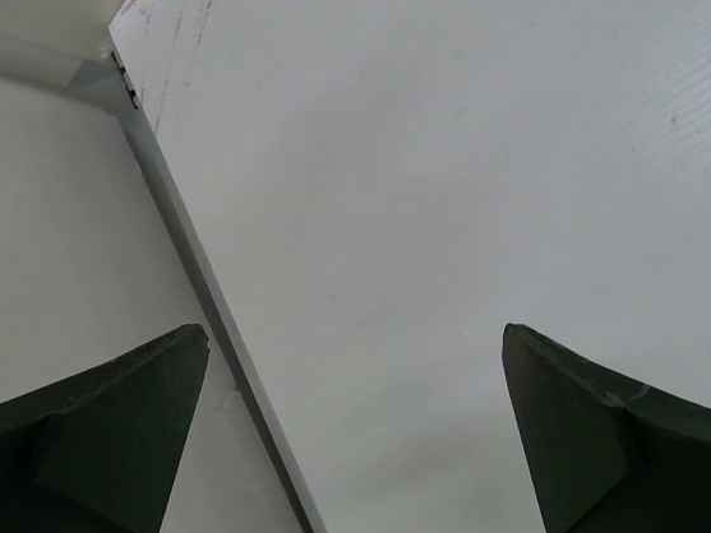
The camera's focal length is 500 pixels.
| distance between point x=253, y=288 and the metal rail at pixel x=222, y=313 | 5 cm |
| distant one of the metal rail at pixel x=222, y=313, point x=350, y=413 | the metal rail at pixel x=222, y=313 |
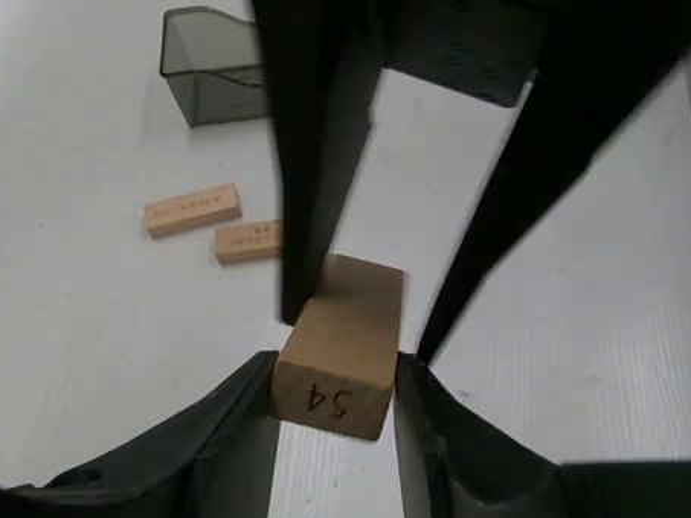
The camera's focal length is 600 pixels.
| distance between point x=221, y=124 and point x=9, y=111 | 21 cm |
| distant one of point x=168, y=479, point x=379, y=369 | point x=379, y=369 |
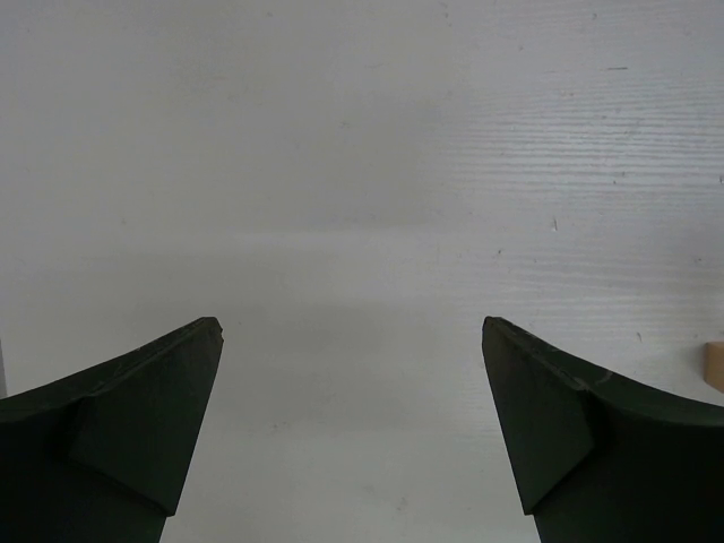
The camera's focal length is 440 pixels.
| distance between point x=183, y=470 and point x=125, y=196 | 21 cm |
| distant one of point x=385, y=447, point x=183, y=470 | point x=385, y=447 |
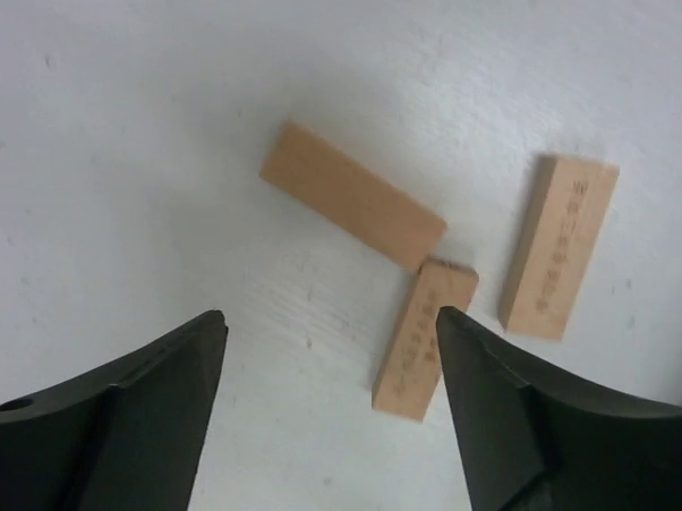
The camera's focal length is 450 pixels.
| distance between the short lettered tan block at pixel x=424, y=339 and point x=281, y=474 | 11 cm |
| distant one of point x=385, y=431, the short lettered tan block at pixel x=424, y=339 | point x=385, y=431 |
